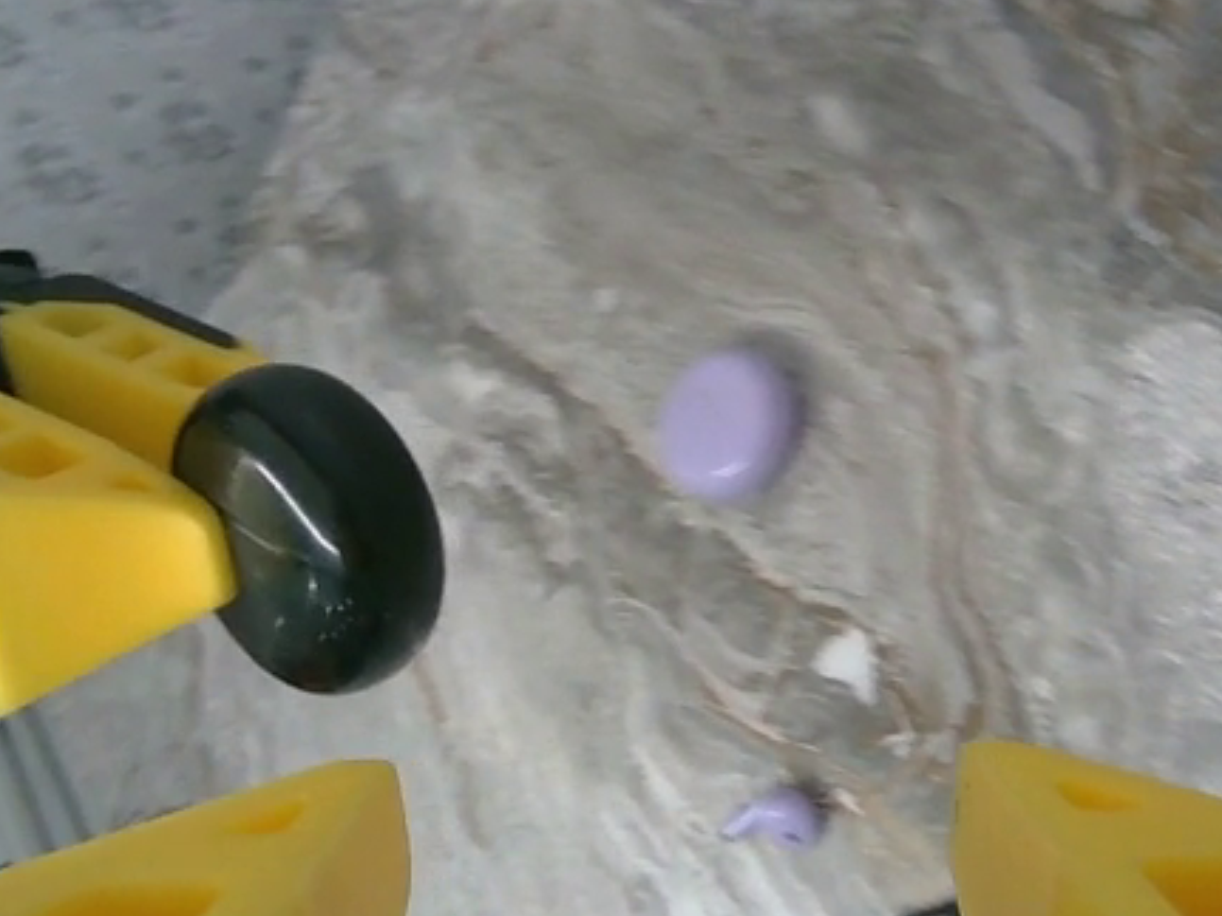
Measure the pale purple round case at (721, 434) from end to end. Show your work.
Physical size ≈ 4.9 cm
Opposite edges: (681, 488), (775, 363)
Size in pixels = sqrt((775 - 681)^2 + (488 - 363)^2) = 156 px
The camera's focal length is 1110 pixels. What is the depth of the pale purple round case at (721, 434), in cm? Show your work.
Depth = focal length * physical size / size in pixels = 1110 * 4.9 / 156 = 34.9 cm
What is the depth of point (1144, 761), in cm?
25.5
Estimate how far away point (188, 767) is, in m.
0.549
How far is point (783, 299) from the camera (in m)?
0.371
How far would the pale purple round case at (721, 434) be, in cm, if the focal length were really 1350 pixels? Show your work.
Depth = focal length * physical size / size in pixels = 1350 * 4.9 / 156 = 42.4 cm
